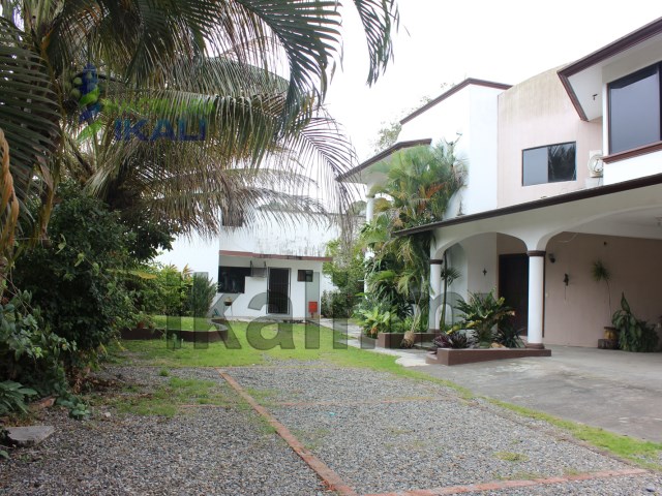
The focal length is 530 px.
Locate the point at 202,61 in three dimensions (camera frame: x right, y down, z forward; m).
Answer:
(-1.31, -1.89, 5.39)

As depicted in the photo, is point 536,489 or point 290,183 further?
point 290,183

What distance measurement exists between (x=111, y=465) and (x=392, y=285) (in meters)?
11.4

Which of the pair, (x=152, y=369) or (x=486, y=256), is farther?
(x=486, y=256)

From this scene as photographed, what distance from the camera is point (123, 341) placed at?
1262 centimetres

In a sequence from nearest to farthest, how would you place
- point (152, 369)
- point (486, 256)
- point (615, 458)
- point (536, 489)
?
1. point (536, 489)
2. point (615, 458)
3. point (152, 369)
4. point (486, 256)

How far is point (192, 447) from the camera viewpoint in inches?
194

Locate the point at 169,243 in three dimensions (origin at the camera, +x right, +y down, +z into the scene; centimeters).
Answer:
(-320, -9, 1051)

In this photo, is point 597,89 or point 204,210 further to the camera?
point 597,89

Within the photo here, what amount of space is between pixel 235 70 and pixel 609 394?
681cm

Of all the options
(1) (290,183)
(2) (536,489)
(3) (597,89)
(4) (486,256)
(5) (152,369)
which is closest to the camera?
(2) (536,489)

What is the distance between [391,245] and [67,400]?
34.5ft

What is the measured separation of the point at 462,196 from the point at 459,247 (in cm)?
150

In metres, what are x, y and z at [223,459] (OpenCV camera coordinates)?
(-0.93, 1.84, 4.63)

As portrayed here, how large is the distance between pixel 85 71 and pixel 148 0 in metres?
1.14

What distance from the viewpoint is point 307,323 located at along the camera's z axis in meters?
20.4

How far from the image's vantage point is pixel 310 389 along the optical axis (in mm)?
8070

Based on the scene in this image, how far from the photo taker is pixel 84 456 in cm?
453

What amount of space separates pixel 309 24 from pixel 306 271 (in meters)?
19.7

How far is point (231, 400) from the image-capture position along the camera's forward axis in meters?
7.01

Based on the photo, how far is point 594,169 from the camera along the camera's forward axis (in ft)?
41.8

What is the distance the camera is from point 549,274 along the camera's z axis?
14102 mm

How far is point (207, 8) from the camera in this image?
432 cm
